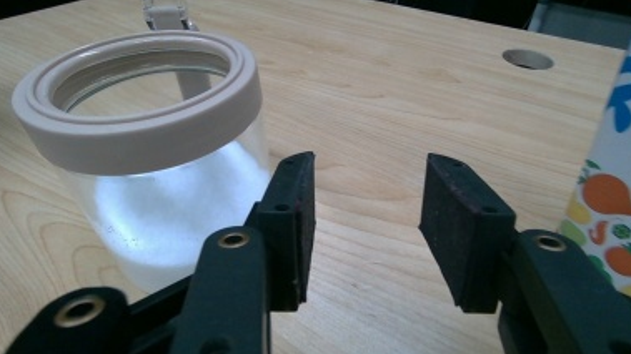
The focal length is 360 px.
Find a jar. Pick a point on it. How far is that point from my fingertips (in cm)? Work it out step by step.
Where the fingertips would meet: at (369, 192), depth ≈ 11.2 cm
Jar: at (158, 155), depth ≈ 10.8 cm
Forward = object depth - fingertip depth = 10.8 - 11.2 = -0.4 cm
Right of the fingertips ≈ -6.3 cm
Down from the fingertips ≈ -1.1 cm
Straight-line distance = sqrt(forward^2 + right^2 + down^2) = sqrt((-0.4)^2 + (-6.3)^2 + (-1.1)^2) = 6.4 cm
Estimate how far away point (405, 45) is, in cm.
38.4
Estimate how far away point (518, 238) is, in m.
0.072
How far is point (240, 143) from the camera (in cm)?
13.0
